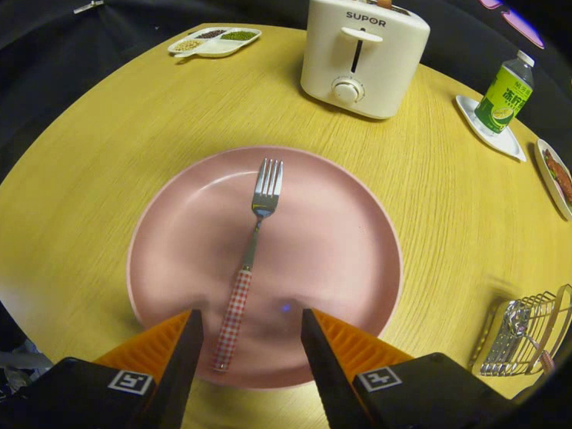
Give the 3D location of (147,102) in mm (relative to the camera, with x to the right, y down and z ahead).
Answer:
(-190, -186, 287)

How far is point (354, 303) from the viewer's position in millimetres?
178

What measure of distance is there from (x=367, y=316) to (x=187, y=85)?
0.39m

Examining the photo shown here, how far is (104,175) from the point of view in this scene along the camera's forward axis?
0.742 feet

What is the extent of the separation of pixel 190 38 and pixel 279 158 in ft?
1.47

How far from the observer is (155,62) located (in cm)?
35.4

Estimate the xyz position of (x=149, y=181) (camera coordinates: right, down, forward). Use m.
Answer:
(-0.136, -0.039, 0.225)

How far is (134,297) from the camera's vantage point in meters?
0.15

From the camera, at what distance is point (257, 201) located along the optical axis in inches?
8.39

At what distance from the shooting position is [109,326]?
0.16 metres

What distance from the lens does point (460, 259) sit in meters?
0.21

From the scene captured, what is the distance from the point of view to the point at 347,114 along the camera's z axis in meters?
0.28

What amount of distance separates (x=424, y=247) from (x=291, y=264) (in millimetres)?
129

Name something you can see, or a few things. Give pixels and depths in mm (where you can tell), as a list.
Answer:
- green bottle (503, 95)
- white toaster (364, 58): 201 mm
- wire cutlery holder (524, 335)
- pink plate (332, 254): 197 mm
- fork (248, 261): 187 mm

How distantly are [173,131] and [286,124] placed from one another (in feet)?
0.43

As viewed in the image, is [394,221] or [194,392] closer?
[194,392]

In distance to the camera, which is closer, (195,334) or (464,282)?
(195,334)

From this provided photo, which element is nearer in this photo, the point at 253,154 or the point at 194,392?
the point at 194,392
